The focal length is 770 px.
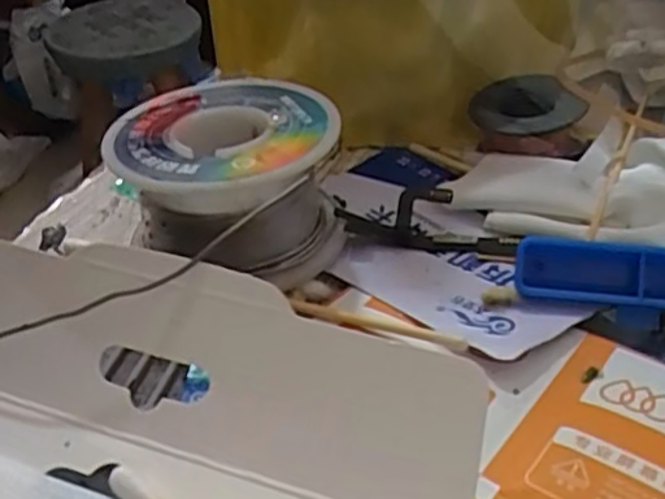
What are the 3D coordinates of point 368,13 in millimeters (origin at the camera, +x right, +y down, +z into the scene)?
(10, -69, 227)

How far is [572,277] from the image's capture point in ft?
0.55

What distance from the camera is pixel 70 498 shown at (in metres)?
0.13

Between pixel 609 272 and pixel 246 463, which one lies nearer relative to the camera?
pixel 246 463

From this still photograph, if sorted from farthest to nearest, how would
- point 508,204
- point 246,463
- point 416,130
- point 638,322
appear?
point 416,130 > point 508,204 > point 638,322 > point 246,463

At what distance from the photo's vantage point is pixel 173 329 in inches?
5.42

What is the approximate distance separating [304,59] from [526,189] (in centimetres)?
8.1

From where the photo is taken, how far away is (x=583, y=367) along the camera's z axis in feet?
0.50

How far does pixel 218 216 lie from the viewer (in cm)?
17.2

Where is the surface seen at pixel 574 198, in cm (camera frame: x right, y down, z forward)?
(6.0, -1.3, 19.0)

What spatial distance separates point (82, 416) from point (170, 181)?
0.05 meters

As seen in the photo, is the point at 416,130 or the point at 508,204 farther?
the point at 416,130

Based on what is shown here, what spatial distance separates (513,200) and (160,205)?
0.09m

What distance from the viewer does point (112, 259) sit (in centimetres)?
14.4

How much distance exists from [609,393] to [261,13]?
0.467 feet

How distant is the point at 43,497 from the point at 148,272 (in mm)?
42

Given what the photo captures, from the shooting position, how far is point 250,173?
0.534 feet

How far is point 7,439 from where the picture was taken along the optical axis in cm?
13.8

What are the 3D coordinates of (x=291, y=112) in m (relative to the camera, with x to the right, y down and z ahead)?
(-0.010, -0.033, 0.186)

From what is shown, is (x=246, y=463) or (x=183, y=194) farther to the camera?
(x=183, y=194)

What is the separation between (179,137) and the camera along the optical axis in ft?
0.59

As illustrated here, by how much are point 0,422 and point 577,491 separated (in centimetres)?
10.3

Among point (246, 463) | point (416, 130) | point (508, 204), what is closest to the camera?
point (246, 463)
